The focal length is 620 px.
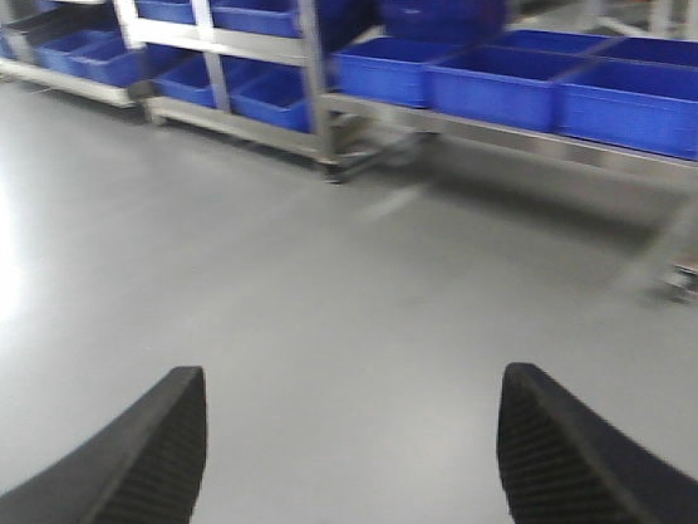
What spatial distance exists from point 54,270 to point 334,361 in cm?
107.2

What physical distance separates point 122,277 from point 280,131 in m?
0.819

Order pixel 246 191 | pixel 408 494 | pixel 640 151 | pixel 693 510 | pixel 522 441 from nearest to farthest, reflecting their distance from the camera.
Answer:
pixel 693 510, pixel 522 441, pixel 408 494, pixel 640 151, pixel 246 191

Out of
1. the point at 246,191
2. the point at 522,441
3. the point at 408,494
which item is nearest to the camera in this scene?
the point at 522,441

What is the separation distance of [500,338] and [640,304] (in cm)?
42.9

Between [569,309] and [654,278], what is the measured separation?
0.341m

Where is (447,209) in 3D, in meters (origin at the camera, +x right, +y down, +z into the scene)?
(0.346, -0.186, 2.171)

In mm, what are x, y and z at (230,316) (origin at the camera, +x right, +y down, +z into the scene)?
(-353, 161, 1846)

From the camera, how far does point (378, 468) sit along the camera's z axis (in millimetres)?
1324

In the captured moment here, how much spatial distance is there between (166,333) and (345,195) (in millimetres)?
864

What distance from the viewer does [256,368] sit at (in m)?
1.643

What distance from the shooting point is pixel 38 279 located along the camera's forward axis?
205.5cm

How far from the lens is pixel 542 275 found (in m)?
1.824

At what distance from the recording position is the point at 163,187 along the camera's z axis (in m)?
2.523

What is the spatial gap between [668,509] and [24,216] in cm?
270.9

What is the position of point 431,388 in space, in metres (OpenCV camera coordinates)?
(0.200, 0.310, 1.514)

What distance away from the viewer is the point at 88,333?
1.787 m

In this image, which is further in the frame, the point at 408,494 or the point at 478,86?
the point at 478,86

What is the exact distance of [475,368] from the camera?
1532mm

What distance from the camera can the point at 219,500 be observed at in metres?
1.213

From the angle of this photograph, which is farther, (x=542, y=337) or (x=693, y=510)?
(x=542, y=337)

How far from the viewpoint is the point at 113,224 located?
232.8 cm

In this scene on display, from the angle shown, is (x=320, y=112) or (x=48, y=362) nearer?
(x=48, y=362)
